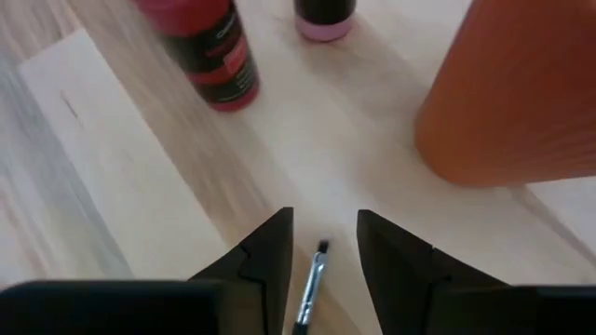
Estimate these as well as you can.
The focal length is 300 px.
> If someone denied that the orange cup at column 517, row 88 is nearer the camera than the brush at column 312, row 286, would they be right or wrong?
wrong
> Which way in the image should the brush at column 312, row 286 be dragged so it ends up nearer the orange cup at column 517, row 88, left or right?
right
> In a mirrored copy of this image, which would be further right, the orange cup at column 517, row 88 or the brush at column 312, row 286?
the brush
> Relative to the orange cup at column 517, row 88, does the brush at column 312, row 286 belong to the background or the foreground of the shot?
the background
